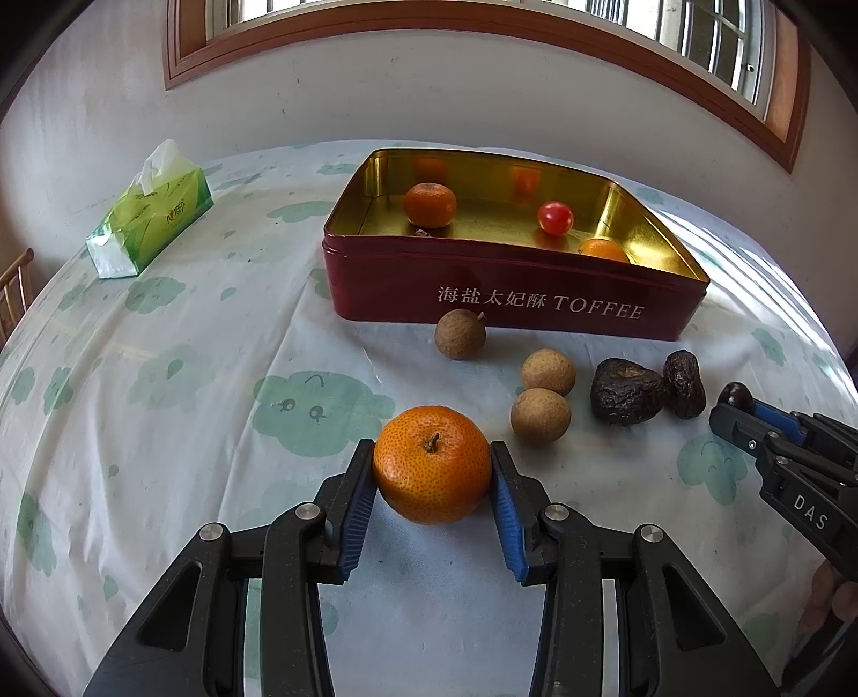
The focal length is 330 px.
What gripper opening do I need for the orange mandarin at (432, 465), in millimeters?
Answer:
About 38 millimeters across.
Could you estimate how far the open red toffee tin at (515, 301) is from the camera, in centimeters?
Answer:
16 centimeters or so.
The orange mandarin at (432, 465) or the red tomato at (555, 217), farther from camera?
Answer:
The red tomato.
